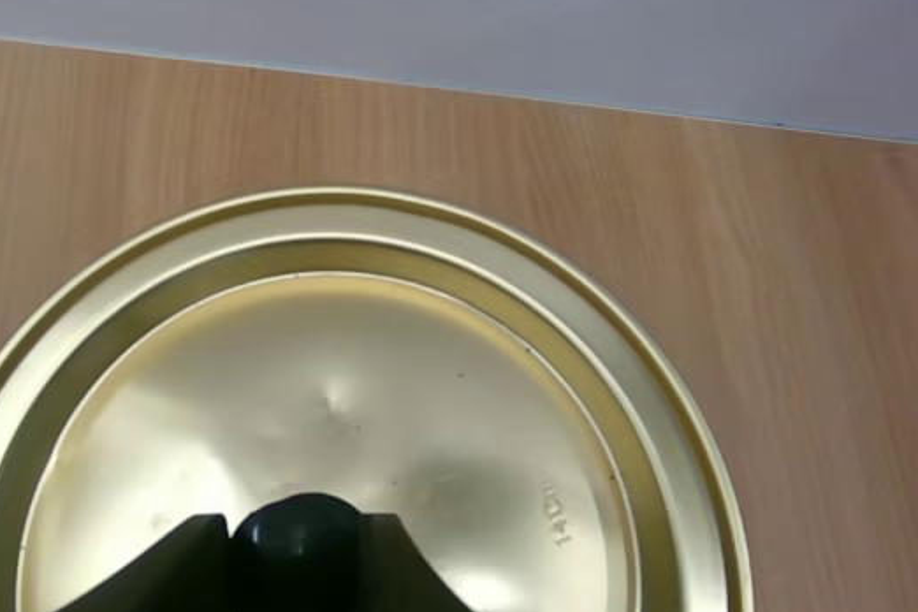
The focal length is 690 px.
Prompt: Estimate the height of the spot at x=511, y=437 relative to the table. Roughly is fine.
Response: around 13 cm

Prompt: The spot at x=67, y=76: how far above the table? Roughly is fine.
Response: around 0 cm

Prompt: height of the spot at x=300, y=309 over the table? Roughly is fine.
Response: around 12 cm

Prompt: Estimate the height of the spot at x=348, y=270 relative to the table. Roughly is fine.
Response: around 13 cm

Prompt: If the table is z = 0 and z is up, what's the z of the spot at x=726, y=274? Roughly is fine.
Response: around 0 cm

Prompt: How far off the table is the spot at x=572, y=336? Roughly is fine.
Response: around 14 cm

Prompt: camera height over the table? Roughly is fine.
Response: around 27 cm

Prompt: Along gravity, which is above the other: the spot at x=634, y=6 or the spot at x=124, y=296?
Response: the spot at x=124, y=296

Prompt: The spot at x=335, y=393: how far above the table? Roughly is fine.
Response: around 12 cm

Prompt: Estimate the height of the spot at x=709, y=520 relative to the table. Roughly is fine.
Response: around 14 cm

